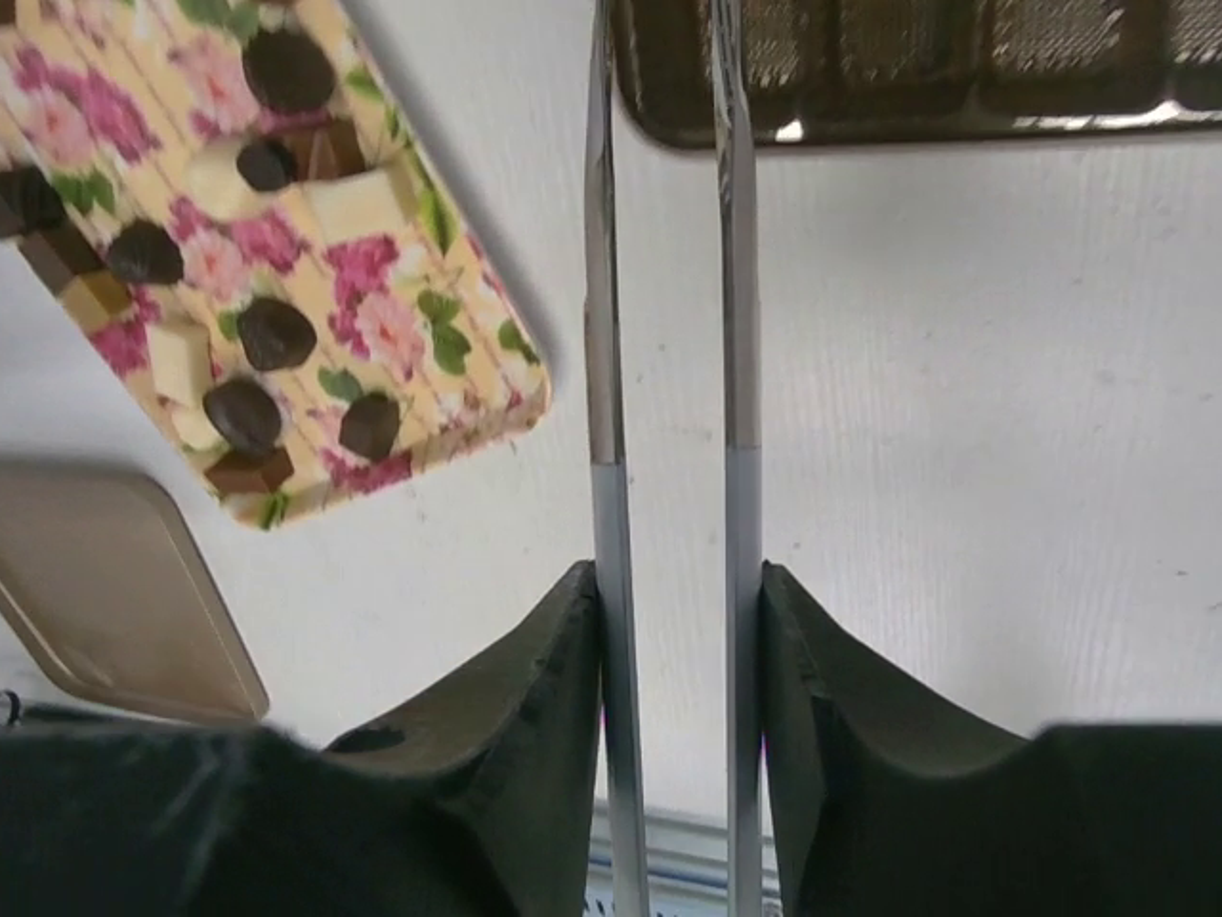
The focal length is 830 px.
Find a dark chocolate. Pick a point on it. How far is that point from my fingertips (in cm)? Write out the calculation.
Where the fingertips would meet: pixel (683, 564), depth ≈ 14.9 cm
Dark chocolate: pixel (275, 329), depth ≈ 34.1 cm
Forward = object depth - fingertip depth = 34.1 - 14.9 = 19.2 cm
Right of the fingertips ≈ -17.1 cm
Down from the fingertips ≈ -7.4 cm
Total distance = √(forward² + right² + down²) = √(19.2² + (-17.1)² + (-7.4)²) = 26.8 cm
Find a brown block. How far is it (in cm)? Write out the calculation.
Position in the image: (56, 249)
Edges: (33, 270), (86, 240)
Span in the image = √((86 - 33)² + (270 - 240)²) = 61 px
True span ≈ 2.7 cm
Depth = focal length × true span / span in the image = 830 × 2.7 / 61 = 36.7 cm
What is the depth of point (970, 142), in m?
0.200
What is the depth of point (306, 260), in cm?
33.4
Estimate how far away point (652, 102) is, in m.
0.216
